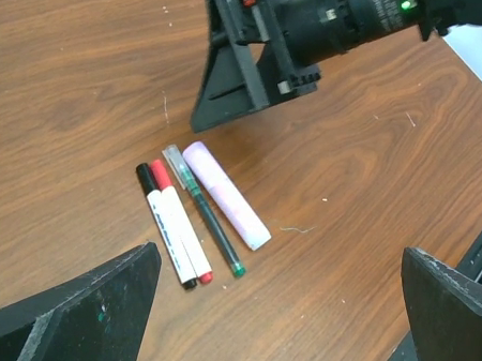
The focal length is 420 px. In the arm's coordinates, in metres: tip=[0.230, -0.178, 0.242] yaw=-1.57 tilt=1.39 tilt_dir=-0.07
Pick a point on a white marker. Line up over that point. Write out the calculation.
White marker: at (172, 232)
Going straight down, the gripper lands at: (175, 353)
Error right in the image ≈ -0.017 m
Error up in the image ≈ 0.097 m
Image right, in the arm's axes = (cos(yaw), sin(yaw)) = (cos(-1.57), sin(-1.57)) = (0.001, -1.000)
Image up, in the arm's axes = (-sin(yaw), cos(yaw)) = (1.000, 0.001)
Move = error right × image right + error up × image up = -0.017 × (0.001, -1.000) + 0.097 × (1.000, 0.001) = (0.097, 0.017) m
Target = tip + move = (0.230, -0.178) + (0.097, 0.017) = (0.327, -0.161) m
Length of the move = √(0.097² + 0.017²) = 0.098 m
Lined up to begin with (within 0.02 m)? 0.098 ≥ 0.02, so no
